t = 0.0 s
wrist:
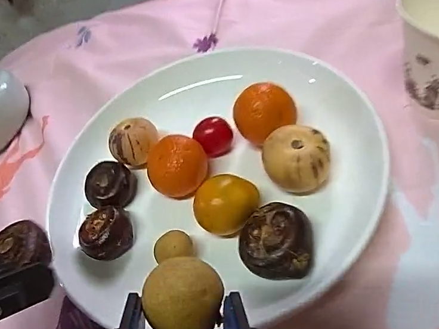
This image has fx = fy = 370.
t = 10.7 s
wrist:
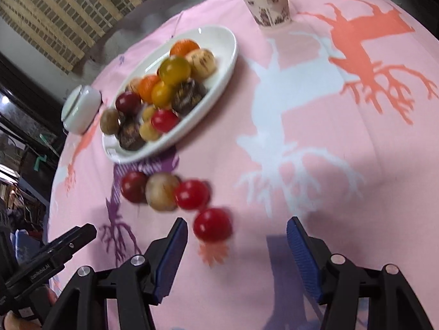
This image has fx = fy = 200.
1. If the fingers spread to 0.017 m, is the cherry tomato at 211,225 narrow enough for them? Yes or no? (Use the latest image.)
no
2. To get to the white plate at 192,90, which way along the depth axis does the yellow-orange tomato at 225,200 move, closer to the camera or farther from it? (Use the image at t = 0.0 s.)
farther
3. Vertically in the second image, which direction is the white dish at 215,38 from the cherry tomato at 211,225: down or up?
up
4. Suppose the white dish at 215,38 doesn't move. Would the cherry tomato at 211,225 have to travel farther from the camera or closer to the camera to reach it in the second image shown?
farther
